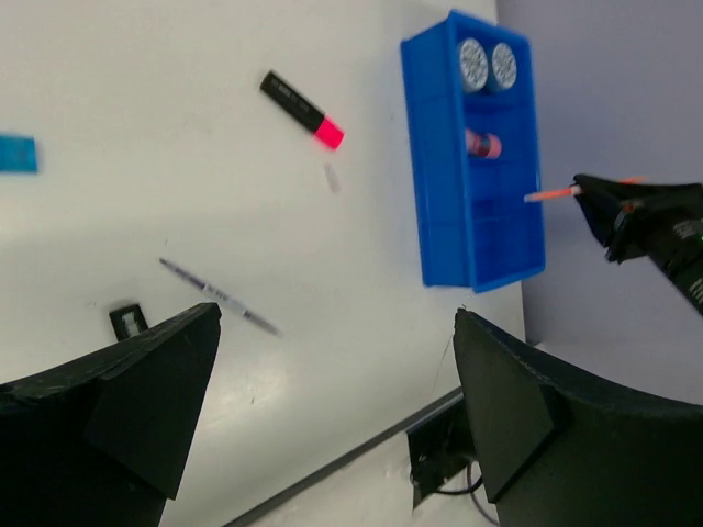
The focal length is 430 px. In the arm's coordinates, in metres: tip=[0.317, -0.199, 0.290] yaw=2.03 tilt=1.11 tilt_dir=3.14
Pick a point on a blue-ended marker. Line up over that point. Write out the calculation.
Blue-ended marker: at (18, 150)
Going straight down, the gripper lands at: (124, 297)
Gap right in the image ≈ -0.076 m
Gap up in the image ≈ 0.104 m
Image right, in the arm's axes = (cos(yaw), sin(yaw)) = (cos(2.03), sin(2.03)) = (-0.443, 0.896)
Image up, in the arm's axes = (-sin(yaw), cos(yaw)) = (-0.896, -0.443)
Move = gap right · image right + gap up · image up = -0.076 · (-0.443, 0.896) + 0.104 · (-0.896, -0.443) = (-0.060, -0.114) m
Goal = tip + move = (0.317, -0.199) + (-0.060, -0.114) = (0.257, -0.313) m
Length of the move = √((-0.060)² + (-0.114)²) = 0.129 m
Already lined up (within 0.02 m)? 0.129 ≥ 0.02, so no
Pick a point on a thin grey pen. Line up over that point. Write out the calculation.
Thin grey pen: at (245, 310)
Going straight down, the gripper lands at: (124, 297)
Gap right in the image ≈ 0.110 m
Gap up in the image ≈ -0.014 m
Image right, in the arm's axes = (cos(yaw), sin(yaw)) = (cos(2.03), sin(2.03)) = (-0.443, 0.896)
Image up, in the arm's axes = (-sin(yaw), cos(yaw)) = (-0.896, -0.443)
Move = gap right · image right + gap up · image up = 0.110 · (-0.443, 0.896) + (-0.014) · (-0.896, -0.443) = (-0.036, 0.105) m
Goal = tip + move = (0.317, -0.199) + (-0.036, 0.105) = (0.281, -0.094) m
Length of the move = √((-0.036)² + 0.105²) = 0.111 m
Already lined up (within 0.02 m)? 0.111 ≥ 0.02, so no
